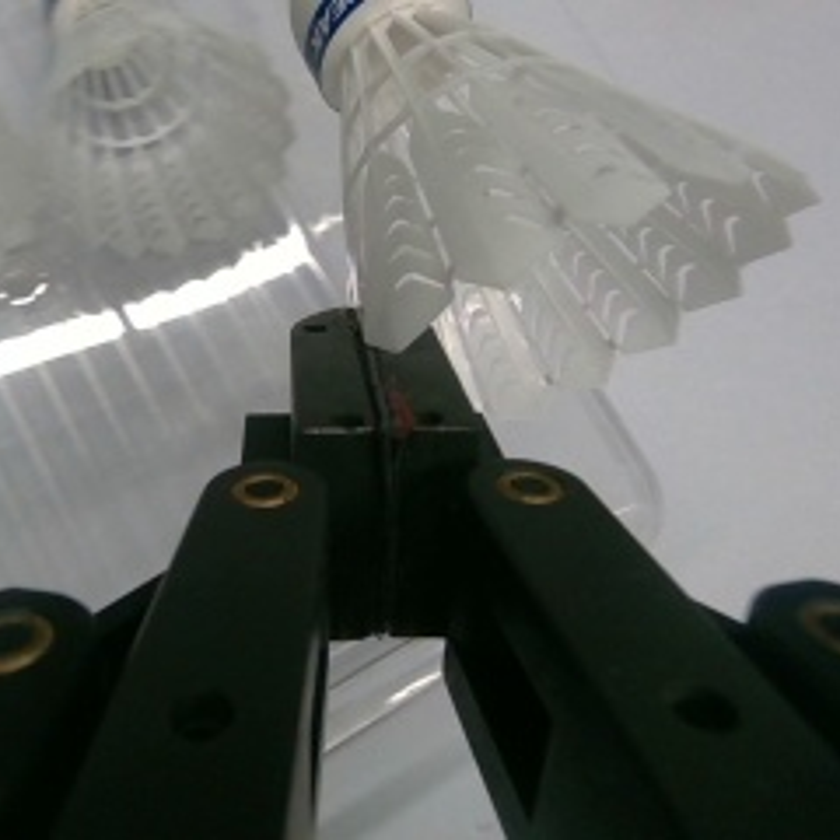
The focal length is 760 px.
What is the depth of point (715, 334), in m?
0.237
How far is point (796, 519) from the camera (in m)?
0.225
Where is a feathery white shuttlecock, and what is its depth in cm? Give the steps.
Location: (173, 134)
Edges: (54, 129), (288, 129)
Span in pixels = 288 - 54 = 234 px
Real span ≈ 6.7 cm
Distance = focal length × real span / span in pixels = 760 × 6.7 / 234 = 21.8 cm
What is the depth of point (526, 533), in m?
0.074
